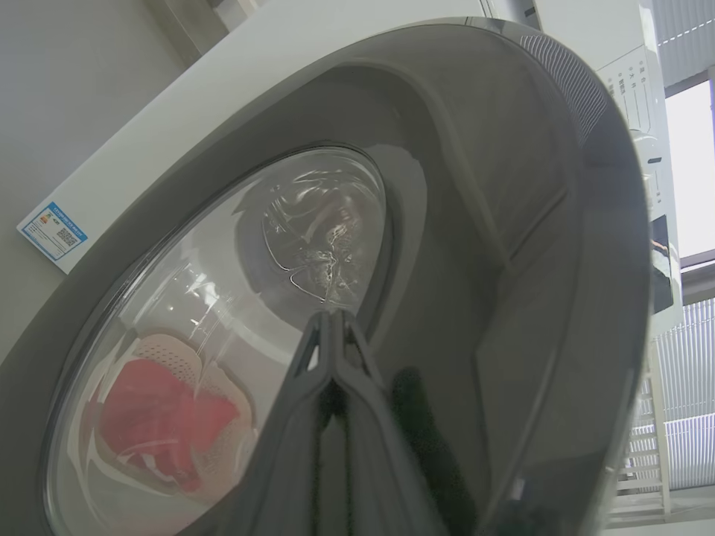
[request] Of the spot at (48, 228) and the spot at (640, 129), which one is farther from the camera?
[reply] spot at (48, 228)
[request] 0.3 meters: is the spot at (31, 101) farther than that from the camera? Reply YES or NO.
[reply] YES
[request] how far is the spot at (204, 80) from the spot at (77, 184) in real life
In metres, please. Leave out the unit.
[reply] 0.257
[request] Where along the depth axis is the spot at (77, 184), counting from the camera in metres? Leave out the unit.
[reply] 0.458
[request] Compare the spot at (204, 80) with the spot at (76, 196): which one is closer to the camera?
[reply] spot at (204, 80)
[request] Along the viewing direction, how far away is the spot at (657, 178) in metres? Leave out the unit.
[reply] 0.393
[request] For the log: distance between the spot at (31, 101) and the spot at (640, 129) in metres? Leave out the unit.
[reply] 0.932
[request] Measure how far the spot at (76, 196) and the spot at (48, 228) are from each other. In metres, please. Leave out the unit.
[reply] 0.104
